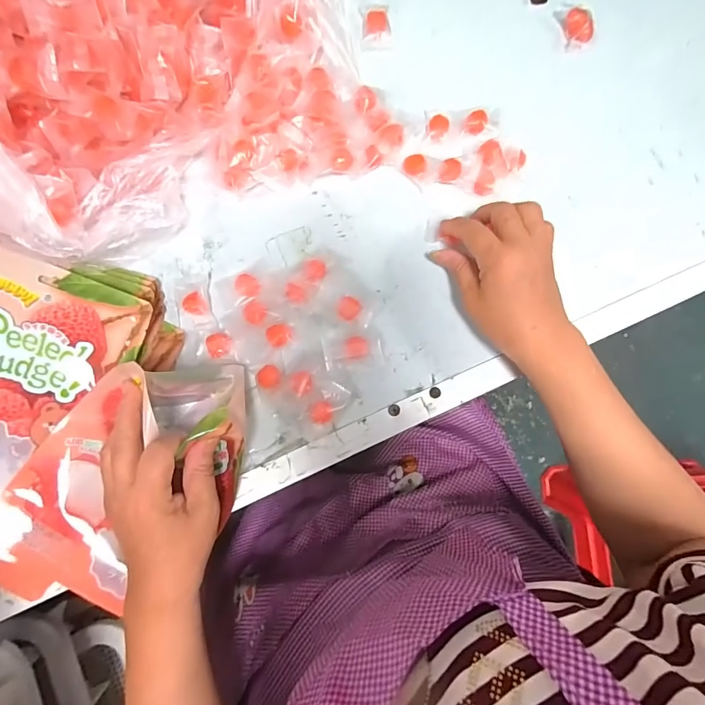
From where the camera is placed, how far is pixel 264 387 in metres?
0.344

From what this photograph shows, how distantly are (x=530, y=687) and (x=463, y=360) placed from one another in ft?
0.752

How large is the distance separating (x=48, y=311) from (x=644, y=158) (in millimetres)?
555

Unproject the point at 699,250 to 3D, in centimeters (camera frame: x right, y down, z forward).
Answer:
(32.9, -9.6, 38.7)

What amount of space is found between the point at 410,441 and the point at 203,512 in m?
0.211

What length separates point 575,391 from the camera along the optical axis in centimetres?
30.9

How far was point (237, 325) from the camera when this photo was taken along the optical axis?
0.353 m

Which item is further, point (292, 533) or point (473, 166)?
point (292, 533)

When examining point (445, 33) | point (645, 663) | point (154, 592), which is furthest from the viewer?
point (445, 33)

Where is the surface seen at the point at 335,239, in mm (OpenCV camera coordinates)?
(-15, -104, 377)

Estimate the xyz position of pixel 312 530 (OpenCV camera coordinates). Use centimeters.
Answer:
(-4.2, 18.6, 42.8)

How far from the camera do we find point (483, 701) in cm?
18.8

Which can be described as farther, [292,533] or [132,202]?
[292,533]

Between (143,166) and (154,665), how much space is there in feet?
1.220

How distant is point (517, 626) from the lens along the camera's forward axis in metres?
0.209

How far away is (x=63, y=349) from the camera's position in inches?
12.88

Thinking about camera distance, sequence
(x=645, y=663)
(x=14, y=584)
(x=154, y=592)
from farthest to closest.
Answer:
(x=14, y=584) > (x=154, y=592) > (x=645, y=663)

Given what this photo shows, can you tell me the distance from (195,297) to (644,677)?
1.203ft

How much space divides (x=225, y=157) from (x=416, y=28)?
0.788 feet

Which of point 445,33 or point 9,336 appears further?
point 445,33

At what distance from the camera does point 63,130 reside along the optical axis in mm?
324

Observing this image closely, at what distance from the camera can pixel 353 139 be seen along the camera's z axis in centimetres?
37.3

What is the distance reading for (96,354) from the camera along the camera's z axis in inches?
12.84
